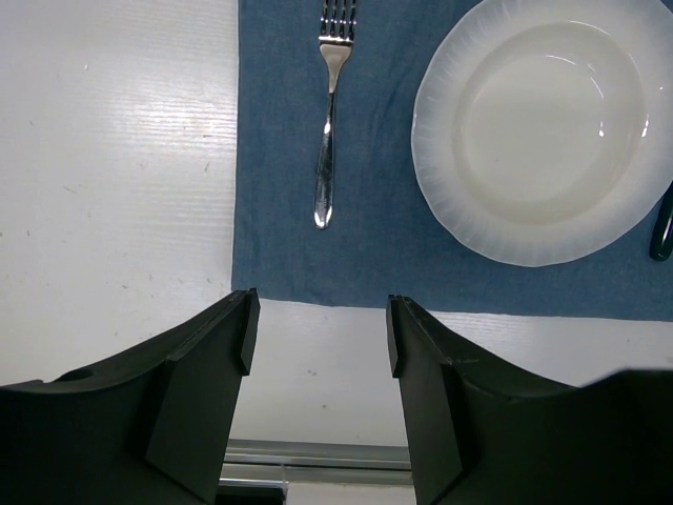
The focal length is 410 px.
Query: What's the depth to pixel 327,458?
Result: ~0.432 m
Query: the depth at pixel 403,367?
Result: ~0.127 m
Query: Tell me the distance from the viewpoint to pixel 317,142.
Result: ~0.334 m
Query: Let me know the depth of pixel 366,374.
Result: ~0.402 m
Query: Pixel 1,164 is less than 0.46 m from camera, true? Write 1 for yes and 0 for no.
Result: 1
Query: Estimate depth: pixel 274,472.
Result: ~0.437 m
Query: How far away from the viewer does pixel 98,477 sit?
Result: ~0.063 m
